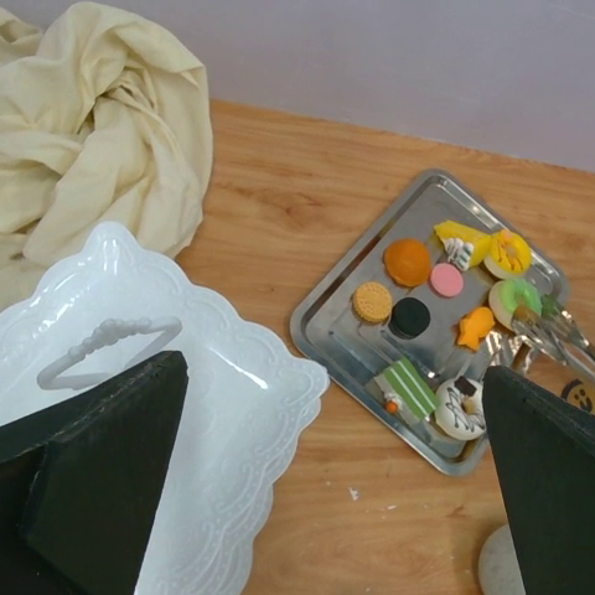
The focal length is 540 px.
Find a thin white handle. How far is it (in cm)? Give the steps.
Location: (115, 329)
Edge pixels: (40, 387), (165, 317)
Apparent size = √((165 - 40)² + (387 - 317)²) = 143 px
Real size ≈ 6.4 cm
Depth = focal length × real size / apparent size = 540 × 6.4 / 143 = 24.2 cm
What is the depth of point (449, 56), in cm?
63.5
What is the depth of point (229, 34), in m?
0.588
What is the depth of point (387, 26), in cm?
59.1
